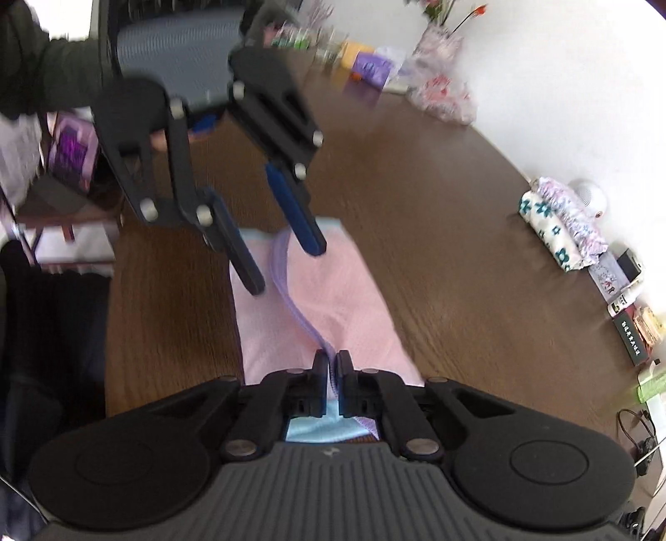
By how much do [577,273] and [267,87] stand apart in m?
0.574

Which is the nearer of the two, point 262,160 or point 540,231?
point 262,160

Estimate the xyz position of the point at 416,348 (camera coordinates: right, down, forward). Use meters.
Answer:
(0.067, 0.054, 0.242)

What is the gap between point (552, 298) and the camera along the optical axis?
0.358 m

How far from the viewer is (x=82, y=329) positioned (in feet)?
0.835

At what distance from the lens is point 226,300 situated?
0.216 m

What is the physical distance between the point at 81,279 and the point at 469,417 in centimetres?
40.7

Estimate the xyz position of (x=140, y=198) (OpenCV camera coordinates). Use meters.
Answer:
(-0.091, -0.039, 0.122)

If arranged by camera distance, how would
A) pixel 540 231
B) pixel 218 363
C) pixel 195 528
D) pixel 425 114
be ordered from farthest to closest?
pixel 425 114 > pixel 540 231 > pixel 218 363 > pixel 195 528

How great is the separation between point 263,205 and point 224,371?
16.6 centimetres

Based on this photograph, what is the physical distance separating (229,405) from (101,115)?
0.503ft

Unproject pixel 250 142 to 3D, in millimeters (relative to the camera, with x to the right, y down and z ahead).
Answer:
(-104, -175, 353)

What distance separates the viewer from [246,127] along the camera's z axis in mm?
165

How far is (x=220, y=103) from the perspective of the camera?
5.81 inches

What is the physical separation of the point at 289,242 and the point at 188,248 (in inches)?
3.38

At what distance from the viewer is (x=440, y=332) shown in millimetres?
259

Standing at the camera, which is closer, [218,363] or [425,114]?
[218,363]

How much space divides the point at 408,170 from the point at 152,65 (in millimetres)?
374

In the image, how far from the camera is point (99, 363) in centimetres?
25.6

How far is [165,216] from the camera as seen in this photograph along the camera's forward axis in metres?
0.132

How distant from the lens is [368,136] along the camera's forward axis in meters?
0.463

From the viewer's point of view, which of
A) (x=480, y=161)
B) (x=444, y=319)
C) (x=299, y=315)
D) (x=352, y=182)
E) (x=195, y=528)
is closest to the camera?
(x=195, y=528)

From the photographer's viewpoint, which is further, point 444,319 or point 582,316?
point 582,316
